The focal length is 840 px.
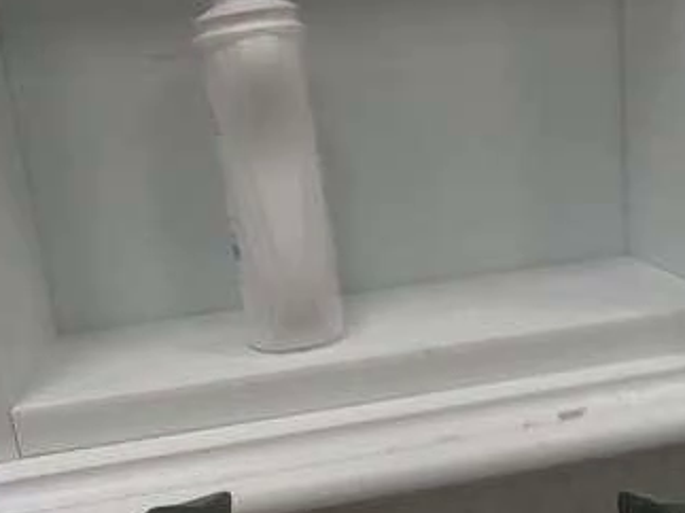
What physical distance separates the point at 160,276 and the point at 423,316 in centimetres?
11.8

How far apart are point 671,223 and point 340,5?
0.547 ft

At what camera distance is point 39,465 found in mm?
281

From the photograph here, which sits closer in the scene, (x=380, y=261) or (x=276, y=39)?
(x=276, y=39)

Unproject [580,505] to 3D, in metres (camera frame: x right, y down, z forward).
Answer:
(0.124, 0.130, 0.423)

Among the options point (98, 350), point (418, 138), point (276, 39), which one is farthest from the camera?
point (418, 138)

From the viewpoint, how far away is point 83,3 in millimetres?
344

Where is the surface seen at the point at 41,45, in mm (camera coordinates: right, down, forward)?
(-120, -84, 344)

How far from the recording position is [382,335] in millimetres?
312

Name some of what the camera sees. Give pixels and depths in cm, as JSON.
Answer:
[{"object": "white bottle", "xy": [268, 147], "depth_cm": 28.7}]

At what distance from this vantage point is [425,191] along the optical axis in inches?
14.92

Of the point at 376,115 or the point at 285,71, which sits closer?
the point at 285,71

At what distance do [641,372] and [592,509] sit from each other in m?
0.15

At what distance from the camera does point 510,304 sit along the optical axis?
337 mm

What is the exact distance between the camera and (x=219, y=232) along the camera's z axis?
36.9cm

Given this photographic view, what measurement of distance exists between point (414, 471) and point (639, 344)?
9.9 centimetres

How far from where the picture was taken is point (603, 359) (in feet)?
1.00

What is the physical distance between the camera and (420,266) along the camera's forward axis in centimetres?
38.5
